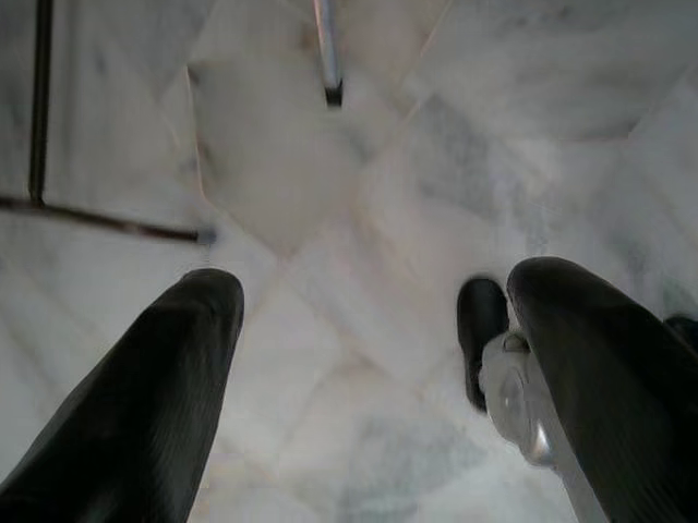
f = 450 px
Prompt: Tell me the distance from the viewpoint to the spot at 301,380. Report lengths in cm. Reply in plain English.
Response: In this image, the depth of the spot at 301,380 is roughly 66.3 cm.

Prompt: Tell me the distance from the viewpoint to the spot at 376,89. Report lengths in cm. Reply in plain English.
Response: In this image, the depth of the spot at 376,89 is roughly 62.8 cm.

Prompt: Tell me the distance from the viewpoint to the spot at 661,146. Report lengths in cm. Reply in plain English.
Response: In this image, the depth of the spot at 661,146 is roughly 58.5 cm.

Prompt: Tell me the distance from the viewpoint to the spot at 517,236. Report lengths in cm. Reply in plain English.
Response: In this image, the depth of the spot at 517,236 is roughly 61.3 cm.

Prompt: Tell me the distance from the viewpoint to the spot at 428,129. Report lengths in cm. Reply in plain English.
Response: In this image, the depth of the spot at 428,129 is roughly 62.2 cm.

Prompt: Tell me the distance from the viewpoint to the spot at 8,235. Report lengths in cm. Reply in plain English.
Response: In this image, the depth of the spot at 8,235 is roughly 81.9 cm.

